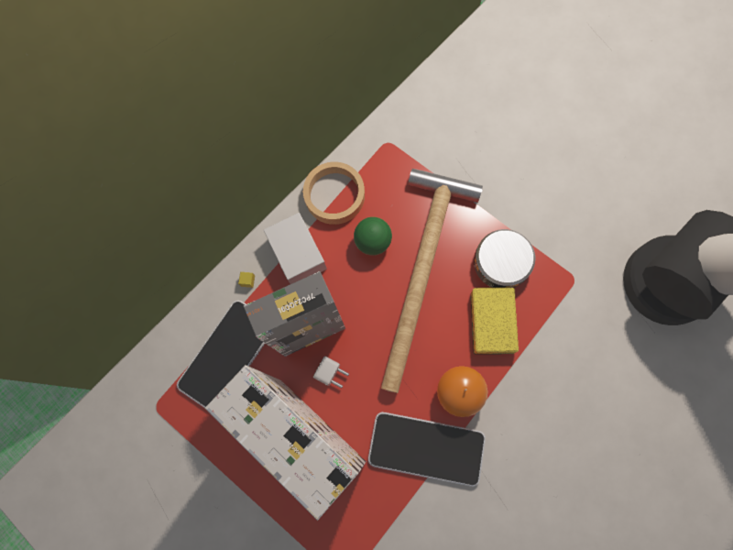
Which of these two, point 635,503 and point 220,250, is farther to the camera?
point 220,250

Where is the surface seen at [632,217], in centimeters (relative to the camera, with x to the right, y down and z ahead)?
(40.2, -8.7, 90.4)

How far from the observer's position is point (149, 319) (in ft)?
5.055

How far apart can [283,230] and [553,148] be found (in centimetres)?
44.0

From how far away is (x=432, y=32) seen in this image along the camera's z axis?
166.3 cm

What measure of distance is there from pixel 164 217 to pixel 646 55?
0.952 metres

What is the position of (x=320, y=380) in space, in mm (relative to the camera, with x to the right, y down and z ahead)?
(-65, 149, 844)

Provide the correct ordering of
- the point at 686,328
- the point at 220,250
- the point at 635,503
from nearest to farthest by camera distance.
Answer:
the point at 635,503 → the point at 686,328 → the point at 220,250

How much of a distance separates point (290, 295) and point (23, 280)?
0.618 meters

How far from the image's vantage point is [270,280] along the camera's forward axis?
2.950 feet

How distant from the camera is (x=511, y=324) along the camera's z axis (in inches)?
33.16

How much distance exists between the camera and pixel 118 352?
153.4cm

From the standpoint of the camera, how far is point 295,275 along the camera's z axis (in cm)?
85.6

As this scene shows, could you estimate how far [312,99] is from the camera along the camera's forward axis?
4.583 ft

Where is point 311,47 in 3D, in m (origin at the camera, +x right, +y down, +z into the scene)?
(-0.113, -0.471, 1.237)

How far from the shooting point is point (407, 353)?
0.846m

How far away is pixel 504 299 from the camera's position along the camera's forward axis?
2.794ft

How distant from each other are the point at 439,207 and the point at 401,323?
0.599 feet

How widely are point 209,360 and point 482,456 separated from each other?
1.339 feet

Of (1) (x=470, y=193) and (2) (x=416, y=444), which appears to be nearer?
(2) (x=416, y=444)

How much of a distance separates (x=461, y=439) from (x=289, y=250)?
359 millimetres

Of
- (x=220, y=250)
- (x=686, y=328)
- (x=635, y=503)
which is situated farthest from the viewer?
(x=220, y=250)
